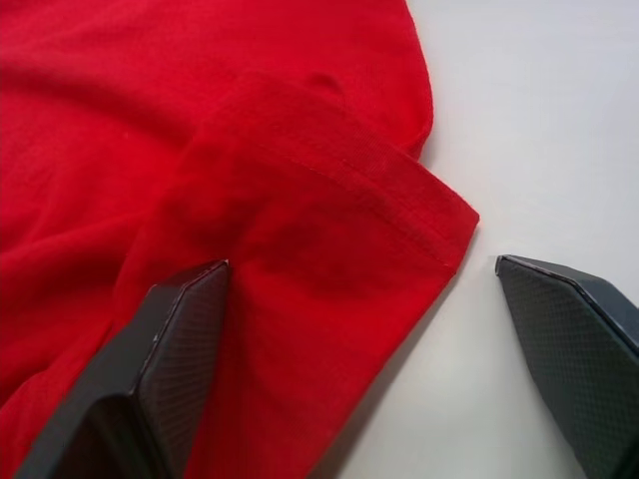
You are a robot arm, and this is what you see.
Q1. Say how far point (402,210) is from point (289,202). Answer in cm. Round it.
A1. ~3 cm

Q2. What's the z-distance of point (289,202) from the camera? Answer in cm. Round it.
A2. ~9 cm

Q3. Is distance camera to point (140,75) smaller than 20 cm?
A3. Yes

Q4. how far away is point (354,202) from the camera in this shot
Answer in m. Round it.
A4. ~0.09 m

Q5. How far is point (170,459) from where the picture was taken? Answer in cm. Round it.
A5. ~6 cm

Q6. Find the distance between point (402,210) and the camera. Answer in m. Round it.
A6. ~0.09 m

